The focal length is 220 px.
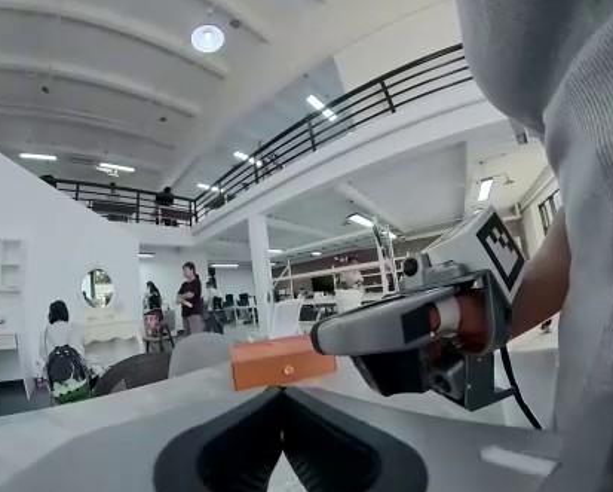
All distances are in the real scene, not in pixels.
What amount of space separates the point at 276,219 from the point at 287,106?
3.503 metres

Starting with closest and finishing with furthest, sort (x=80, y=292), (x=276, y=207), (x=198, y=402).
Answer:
(x=198, y=402) → (x=80, y=292) → (x=276, y=207)

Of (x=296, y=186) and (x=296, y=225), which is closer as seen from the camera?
(x=296, y=186)

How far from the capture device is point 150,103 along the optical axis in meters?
4.638

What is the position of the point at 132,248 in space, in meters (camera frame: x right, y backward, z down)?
(-2.703, -2.925, -0.024)

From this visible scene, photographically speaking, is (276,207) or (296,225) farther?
(296,225)

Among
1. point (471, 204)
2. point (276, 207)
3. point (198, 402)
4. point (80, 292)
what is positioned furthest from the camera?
point (471, 204)

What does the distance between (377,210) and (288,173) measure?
241.8 centimetres

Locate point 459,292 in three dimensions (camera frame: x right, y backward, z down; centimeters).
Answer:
(11.8, -15.5, 3.2)

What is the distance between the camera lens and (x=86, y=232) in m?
2.364

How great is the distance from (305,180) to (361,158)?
0.888m

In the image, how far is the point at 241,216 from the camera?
415.9cm

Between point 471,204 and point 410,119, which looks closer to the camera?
point 410,119

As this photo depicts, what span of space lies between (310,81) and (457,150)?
422.7cm

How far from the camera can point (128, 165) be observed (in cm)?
603.5

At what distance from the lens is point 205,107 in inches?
212.19

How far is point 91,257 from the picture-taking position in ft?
7.712

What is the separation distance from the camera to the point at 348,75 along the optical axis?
129.95 inches

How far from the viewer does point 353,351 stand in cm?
13.7

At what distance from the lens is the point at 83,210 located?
236.5 centimetres

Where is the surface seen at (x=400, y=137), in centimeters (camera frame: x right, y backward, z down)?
(113.2, -257.0, -131.5)

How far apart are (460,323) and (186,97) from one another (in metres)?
7.068

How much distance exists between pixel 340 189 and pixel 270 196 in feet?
3.758
